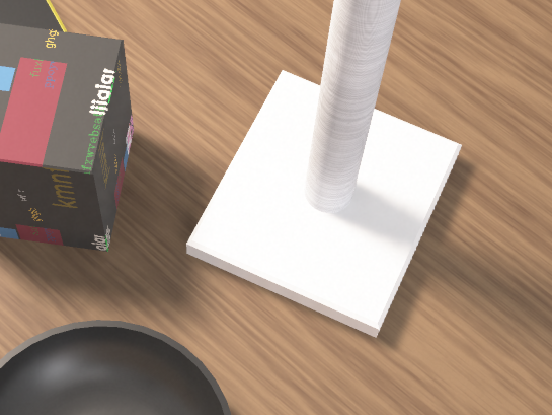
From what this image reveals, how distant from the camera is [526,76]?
0.62m

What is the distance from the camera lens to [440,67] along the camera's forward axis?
24.22 inches

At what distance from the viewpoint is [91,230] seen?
536 mm

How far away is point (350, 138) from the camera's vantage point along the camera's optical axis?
49.2 cm

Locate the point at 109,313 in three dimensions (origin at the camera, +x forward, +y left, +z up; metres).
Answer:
(0.542, 0.079, -0.050)

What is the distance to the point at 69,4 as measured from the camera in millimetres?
621

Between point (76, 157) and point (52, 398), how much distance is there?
0.11 meters

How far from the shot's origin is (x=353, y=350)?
1.770 feet

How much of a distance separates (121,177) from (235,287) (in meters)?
0.08

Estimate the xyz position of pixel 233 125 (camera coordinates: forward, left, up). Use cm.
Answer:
(59.2, 2.2, 4.3)

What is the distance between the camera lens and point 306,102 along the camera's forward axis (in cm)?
58.3

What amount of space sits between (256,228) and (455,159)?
10.8 cm

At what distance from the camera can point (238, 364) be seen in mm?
533

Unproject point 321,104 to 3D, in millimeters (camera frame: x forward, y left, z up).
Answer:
(481, -19, 44)

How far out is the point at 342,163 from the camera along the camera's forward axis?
51.1 centimetres
